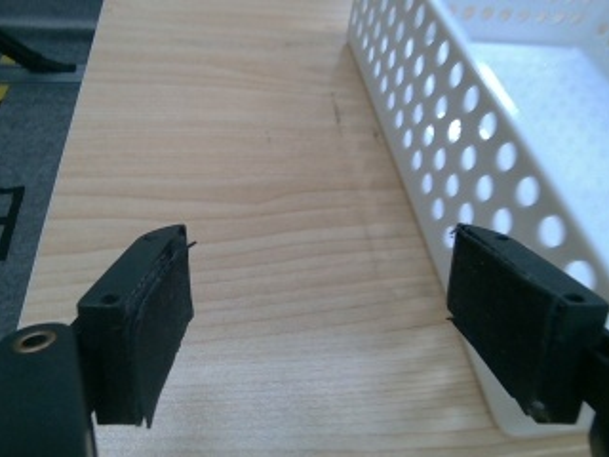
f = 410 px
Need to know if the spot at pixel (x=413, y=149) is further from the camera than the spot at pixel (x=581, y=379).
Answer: yes
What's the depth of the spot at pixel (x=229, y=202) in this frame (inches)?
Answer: 7.8 inches
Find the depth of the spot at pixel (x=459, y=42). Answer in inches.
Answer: 6.7 inches
